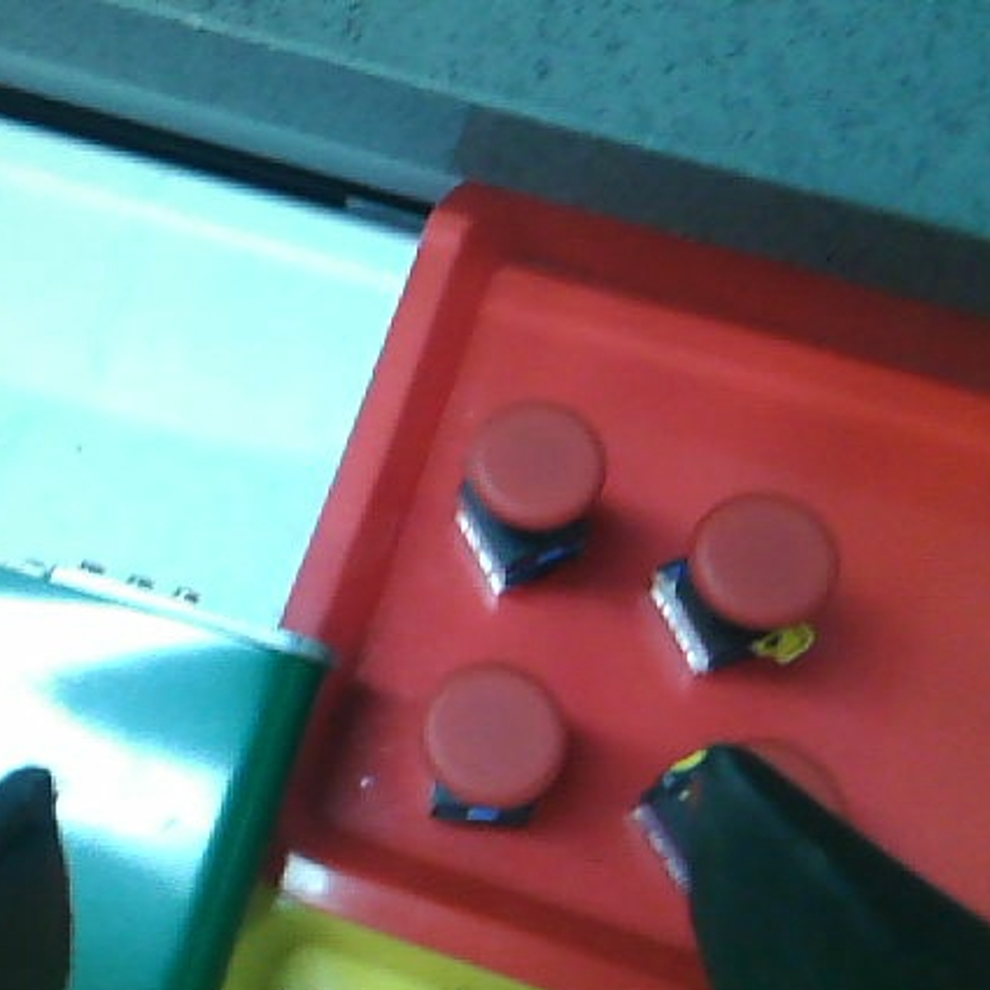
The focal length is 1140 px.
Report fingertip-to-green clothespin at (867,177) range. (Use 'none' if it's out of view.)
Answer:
none
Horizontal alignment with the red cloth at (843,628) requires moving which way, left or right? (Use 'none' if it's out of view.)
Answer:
none
